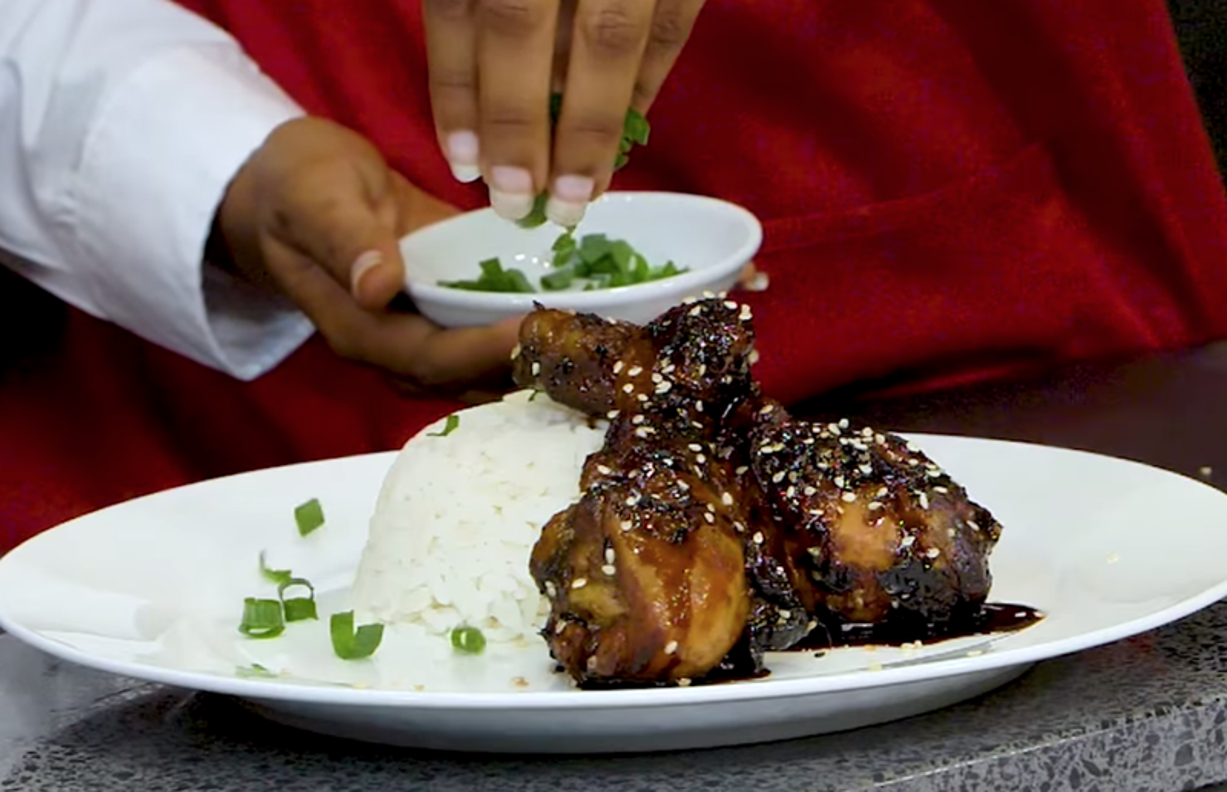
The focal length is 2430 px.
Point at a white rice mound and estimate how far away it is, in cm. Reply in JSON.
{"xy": [473, 518], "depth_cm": 60.3}
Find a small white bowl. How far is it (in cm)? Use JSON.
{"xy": [612, 217], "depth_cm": 77.4}
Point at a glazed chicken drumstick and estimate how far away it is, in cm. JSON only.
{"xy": [730, 511], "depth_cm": 53.8}
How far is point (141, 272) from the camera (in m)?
0.833
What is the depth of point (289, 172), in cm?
80.9
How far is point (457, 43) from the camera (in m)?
0.609
